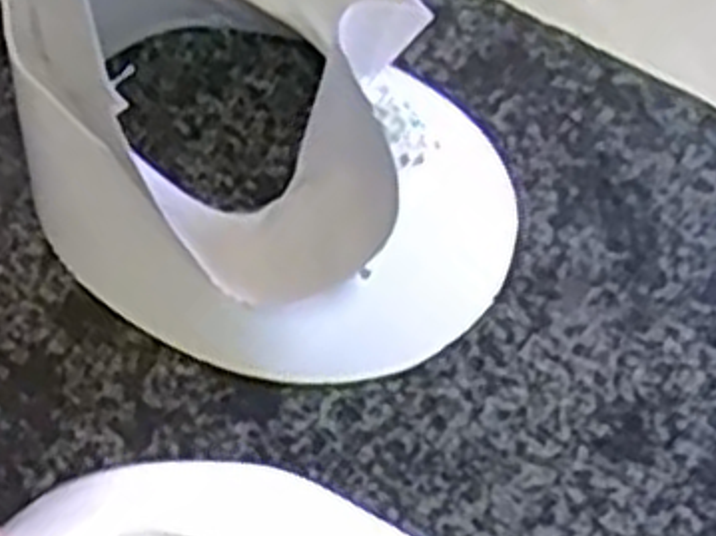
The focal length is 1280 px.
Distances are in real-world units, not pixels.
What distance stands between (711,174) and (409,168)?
99 millimetres

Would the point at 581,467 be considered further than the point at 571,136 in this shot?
No

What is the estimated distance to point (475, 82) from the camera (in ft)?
1.41

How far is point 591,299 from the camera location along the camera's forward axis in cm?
38.9

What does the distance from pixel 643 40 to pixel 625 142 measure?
63 millimetres

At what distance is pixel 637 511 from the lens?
0.36 meters

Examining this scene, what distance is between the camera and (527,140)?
41.8cm

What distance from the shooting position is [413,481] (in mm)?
358

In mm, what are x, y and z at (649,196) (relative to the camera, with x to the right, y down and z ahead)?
(88, -21, 410)

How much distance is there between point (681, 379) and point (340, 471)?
3.98 inches

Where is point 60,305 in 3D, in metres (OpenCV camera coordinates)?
(-0.090, 0.011, 0.381)

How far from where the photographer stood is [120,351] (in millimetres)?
373

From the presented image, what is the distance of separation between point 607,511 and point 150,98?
194 mm

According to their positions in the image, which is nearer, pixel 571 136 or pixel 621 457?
pixel 621 457

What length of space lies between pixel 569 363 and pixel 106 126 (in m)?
0.15

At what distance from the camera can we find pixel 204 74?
1.402 feet

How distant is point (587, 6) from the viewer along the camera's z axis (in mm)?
474

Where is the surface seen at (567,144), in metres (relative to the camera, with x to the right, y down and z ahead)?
(0.065, -0.039, 0.419)

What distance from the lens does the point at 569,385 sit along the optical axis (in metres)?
0.38

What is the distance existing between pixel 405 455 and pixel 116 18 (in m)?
0.17
